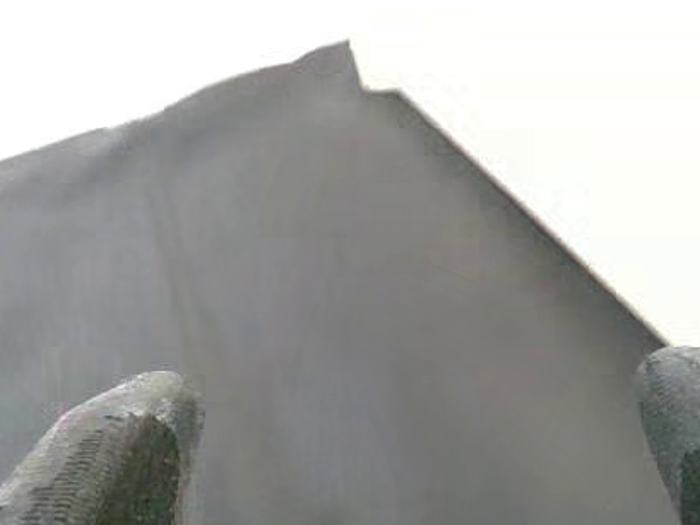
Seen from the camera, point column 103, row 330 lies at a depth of 0.34 m.
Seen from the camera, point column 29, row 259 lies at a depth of 0.41 m.
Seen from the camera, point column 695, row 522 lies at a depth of 0.08 m.
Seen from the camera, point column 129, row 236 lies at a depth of 0.41 m.
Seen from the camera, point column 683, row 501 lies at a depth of 0.08 m.
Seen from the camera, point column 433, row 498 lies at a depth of 0.23 m.
